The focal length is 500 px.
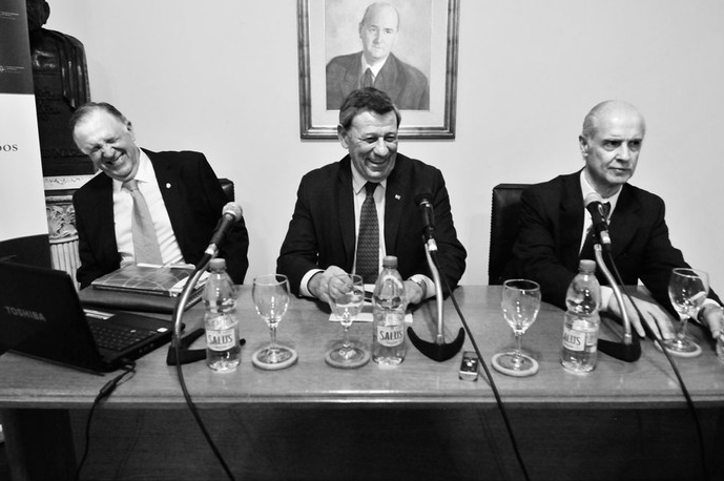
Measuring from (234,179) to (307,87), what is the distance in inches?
23.9

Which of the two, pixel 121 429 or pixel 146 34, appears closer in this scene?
pixel 121 429

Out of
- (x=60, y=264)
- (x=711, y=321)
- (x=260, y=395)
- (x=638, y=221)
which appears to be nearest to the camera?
(x=260, y=395)

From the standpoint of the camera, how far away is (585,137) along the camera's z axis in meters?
1.60

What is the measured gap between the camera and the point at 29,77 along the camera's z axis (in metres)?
2.06

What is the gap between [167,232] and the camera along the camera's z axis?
1920 millimetres

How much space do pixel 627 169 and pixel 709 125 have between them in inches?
55.3

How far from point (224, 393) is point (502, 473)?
2.53 ft

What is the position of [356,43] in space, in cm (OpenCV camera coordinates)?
(-3, -96, 244)

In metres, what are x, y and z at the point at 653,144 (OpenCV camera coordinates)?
(1.48, -0.49, 2.54)

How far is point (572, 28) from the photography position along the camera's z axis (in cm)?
242

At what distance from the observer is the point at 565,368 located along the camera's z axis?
0.99 meters

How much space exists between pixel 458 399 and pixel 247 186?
1985mm

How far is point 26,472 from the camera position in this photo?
3.48 feet

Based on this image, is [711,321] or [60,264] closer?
[711,321]

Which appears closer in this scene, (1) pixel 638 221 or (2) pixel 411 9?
(1) pixel 638 221

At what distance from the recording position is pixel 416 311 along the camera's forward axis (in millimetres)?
1295

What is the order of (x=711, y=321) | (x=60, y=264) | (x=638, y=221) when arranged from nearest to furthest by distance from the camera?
1. (x=711, y=321)
2. (x=638, y=221)
3. (x=60, y=264)

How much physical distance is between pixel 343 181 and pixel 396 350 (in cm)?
85

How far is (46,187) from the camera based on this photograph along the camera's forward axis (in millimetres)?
2252

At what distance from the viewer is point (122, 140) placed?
70.6 inches

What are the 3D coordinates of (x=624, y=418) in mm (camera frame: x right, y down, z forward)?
(649, 440, 1240)

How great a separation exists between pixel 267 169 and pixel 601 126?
1632 mm
